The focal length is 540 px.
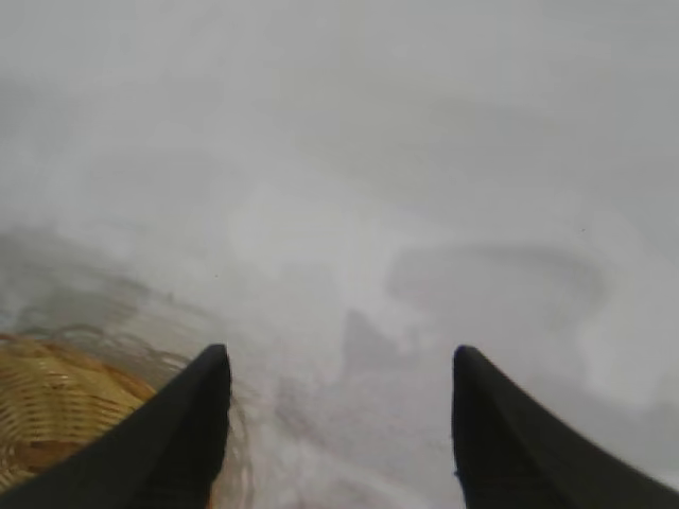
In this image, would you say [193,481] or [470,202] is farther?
[470,202]

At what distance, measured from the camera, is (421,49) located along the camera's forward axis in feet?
0.817

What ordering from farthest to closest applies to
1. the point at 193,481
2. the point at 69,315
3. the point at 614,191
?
the point at 69,315 → the point at 614,191 → the point at 193,481

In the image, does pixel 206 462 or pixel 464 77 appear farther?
pixel 464 77

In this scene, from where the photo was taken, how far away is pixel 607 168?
218 millimetres

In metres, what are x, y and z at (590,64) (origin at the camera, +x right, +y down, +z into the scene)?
(0.102, -0.074, 0.227)

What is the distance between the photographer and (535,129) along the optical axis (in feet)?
0.749

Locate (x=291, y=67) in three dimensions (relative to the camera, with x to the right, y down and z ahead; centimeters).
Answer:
(-2.5, -8.6, 26.6)

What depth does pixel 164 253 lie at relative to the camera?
10.48 inches

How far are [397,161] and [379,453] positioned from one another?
0.407 feet

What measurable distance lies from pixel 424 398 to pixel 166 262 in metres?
0.138

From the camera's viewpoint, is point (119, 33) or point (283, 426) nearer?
point (283, 426)

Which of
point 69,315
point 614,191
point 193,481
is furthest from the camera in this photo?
point 69,315

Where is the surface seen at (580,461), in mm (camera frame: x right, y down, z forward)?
(33, 31, 77)

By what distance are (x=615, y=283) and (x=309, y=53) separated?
0.171 meters

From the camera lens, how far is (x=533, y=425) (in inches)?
3.44

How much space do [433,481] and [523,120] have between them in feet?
0.499

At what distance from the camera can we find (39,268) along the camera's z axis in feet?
0.935

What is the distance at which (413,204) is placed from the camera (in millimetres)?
237

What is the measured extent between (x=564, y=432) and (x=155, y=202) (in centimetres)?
23.2

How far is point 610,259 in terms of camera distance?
0.212 meters

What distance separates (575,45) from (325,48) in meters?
0.111

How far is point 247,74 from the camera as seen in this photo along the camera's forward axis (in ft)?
0.893
